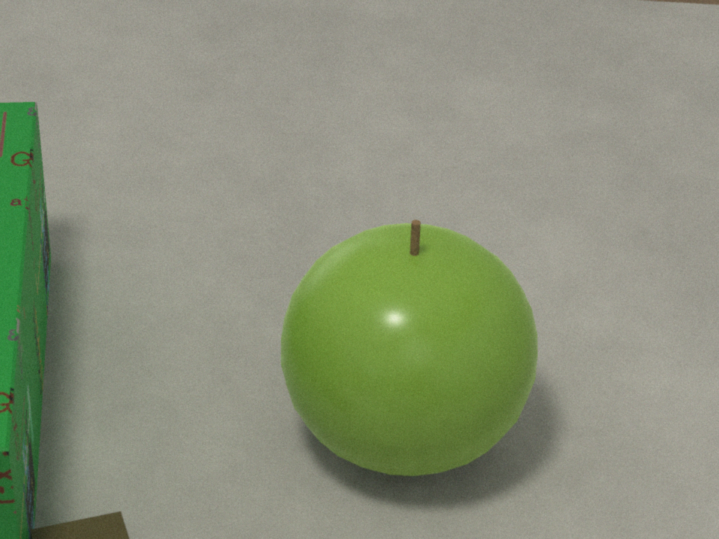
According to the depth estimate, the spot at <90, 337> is 56.1 centimeters from the camera.
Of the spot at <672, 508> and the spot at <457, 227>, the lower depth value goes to the spot at <672, 508>.
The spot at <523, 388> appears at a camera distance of 49.3 centimeters.
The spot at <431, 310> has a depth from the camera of 47.6 centimeters.
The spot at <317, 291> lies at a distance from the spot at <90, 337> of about 10.3 centimeters.
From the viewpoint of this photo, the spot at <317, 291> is 48.9 centimeters away.
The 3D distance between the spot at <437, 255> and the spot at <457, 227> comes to 12.7 centimeters.
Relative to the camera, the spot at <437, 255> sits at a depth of 48.8 centimeters.
